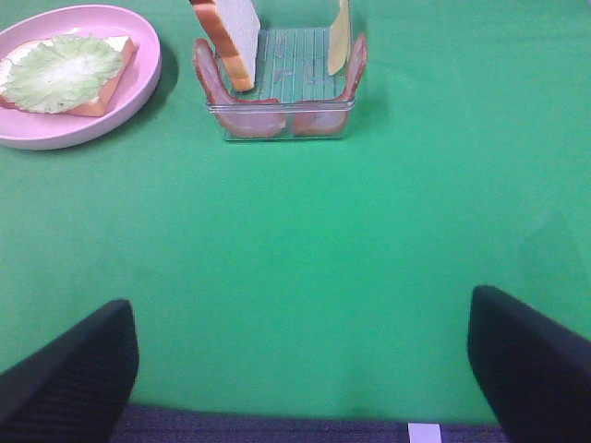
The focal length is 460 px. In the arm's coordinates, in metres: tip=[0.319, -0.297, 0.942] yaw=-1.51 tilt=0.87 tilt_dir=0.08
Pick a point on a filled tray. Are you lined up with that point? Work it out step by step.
Filled tray: pixel (287, 114)
Going straight down, the gripper lands at: (293, 407)
Gap right in the image ≈ -0.005 m
Gap up in the image ≈ 0.234 m
Image right, in the arm's axes = (cos(yaw), sin(yaw)) = (cos(-1.51), sin(-1.51)) = (0.061, -0.998)
Image up, in the arm's axes = (-sin(yaw), cos(yaw)) = (0.998, 0.061)
Move = gap right × image right + gap up × image up = -0.005 × (0.061, -0.998) + 0.234 × (0.998, 0.061) = (0.233, 0.019) m
Target = tip + move = (0.319, -0.297) + (0.233, 0.019) = (0.552, -0.278) m
Distance to move = √(0.233² + 0.019²) = 0.234 m
Lined up (within 0.02 m)? 0.234 ≥ 0.02, so no
